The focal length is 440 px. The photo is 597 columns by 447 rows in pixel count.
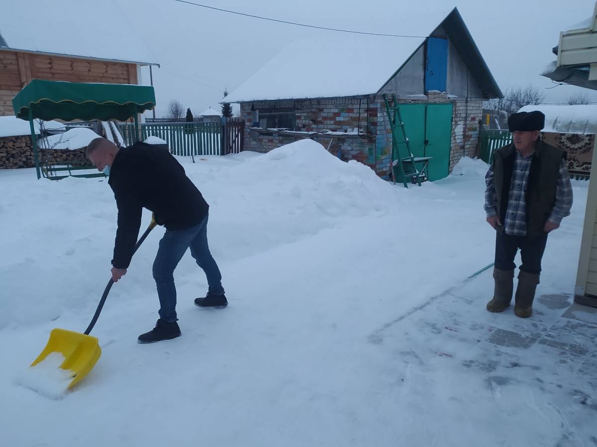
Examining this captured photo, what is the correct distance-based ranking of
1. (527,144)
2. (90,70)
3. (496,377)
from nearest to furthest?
1. (496,377)
2. (527,144)
3. (90,70)

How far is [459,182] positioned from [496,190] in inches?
362

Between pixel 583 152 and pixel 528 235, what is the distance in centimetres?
1124

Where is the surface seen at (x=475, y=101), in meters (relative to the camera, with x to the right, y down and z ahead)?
(5.82, -4.03, 14.43)

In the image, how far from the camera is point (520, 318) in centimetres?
380

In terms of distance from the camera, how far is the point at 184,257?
4926 millimetres

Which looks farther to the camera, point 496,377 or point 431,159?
point 431,159

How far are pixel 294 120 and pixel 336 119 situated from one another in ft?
6.11

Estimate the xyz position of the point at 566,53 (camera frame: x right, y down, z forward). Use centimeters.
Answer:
(222, -141, 363)

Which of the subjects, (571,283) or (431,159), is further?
(431,159)

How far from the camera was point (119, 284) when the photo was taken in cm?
423

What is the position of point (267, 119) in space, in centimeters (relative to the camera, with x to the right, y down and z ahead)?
(-100, -340, 1431)

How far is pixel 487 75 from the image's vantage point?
13680 millimetres

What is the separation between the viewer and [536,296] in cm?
428

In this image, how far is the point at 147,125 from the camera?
612 inches

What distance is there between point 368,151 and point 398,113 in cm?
117

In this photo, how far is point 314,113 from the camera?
12250mm

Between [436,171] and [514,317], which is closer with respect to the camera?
[514,317]

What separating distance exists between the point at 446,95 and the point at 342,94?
3.84 m

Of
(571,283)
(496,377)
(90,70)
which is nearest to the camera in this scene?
(496,377)

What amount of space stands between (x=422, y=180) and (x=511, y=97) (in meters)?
53.0

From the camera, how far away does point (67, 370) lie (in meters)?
2.85

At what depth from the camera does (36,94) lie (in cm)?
762
